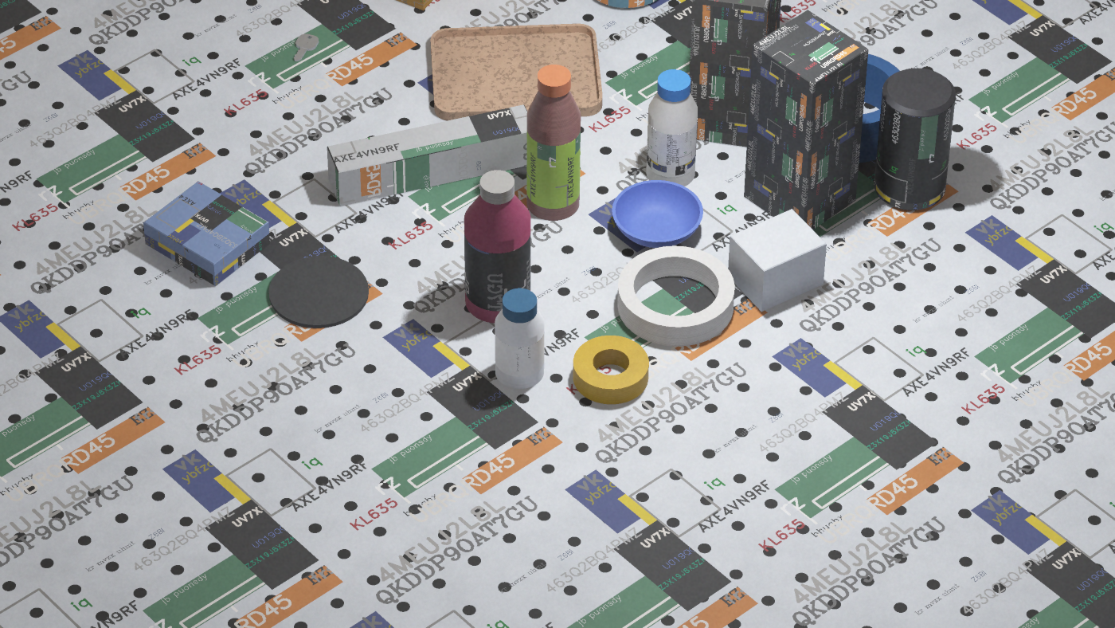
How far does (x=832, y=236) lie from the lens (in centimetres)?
342.3

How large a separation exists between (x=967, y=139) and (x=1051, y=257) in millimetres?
173

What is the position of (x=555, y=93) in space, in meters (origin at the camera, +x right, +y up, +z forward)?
(-0.002, 0.196, 3.340)

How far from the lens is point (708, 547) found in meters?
3.149

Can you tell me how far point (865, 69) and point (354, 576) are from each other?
65.8cm

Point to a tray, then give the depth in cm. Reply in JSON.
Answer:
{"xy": [510, 67], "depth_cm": 358.3}

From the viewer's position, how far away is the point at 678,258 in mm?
3369

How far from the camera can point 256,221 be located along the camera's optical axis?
339.0cm

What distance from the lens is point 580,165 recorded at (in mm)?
3416

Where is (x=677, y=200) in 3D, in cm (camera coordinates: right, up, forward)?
(11.0, 10.4, 343.7)

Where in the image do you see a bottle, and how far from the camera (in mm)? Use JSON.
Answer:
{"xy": [553, 147], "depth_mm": 3372}

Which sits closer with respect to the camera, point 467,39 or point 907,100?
point 907,100

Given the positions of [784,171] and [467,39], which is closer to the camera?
[784,171]

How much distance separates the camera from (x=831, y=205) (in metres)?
3.428

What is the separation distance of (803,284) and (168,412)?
57.8 centimetres

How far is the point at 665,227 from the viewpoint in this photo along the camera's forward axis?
3424 mm

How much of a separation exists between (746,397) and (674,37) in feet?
1.598

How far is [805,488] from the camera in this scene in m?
3.199

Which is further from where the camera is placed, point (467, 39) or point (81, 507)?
point (467, 39)
